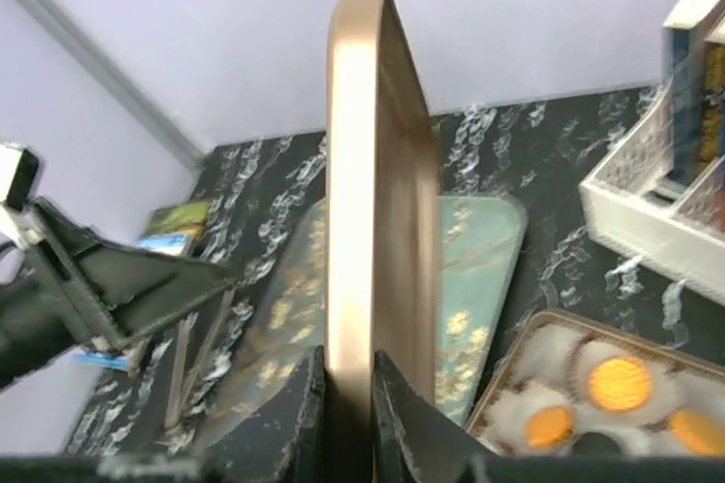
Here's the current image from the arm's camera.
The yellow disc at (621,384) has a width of 5.1 centimeters.
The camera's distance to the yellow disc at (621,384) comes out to 46.7 centimeters.
